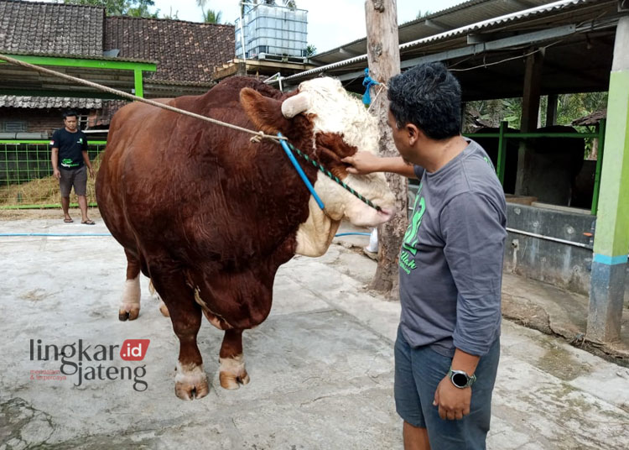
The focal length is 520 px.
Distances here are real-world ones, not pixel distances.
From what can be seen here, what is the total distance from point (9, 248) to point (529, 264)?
6208 millimetres

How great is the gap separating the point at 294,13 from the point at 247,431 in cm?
779

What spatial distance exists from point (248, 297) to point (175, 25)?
69.2 ft

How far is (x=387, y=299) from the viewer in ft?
15.9

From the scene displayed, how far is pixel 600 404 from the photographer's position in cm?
298

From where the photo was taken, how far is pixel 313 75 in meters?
7.96

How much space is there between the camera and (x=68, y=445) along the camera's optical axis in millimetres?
2451

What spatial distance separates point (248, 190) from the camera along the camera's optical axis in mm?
2459

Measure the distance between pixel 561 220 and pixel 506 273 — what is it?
3.01ft

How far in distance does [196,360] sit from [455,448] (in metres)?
1.78

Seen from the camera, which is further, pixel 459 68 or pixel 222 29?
pixel 222 29

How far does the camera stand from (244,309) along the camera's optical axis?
107 inches

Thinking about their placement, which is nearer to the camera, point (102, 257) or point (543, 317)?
point (543, 317)

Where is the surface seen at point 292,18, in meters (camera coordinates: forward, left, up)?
(8.77, 0.38, 3.52)

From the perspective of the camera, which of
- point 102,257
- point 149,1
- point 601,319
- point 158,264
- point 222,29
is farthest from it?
point 149,1

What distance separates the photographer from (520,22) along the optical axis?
176 inches

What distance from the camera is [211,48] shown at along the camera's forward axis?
2028 cm

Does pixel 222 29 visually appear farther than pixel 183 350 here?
Yes

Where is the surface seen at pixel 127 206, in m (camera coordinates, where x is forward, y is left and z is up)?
(2.70, 0.98, 0.10)

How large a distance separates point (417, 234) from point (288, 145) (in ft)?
2.86

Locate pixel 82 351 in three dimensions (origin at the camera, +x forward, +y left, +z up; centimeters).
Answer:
(347, 156, -85)

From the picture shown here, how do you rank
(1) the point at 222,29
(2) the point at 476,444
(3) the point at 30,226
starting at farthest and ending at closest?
(1) the point at 222,29, (3) the point at 30,226, (2) the point at 476,444

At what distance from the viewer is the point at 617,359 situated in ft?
11.9
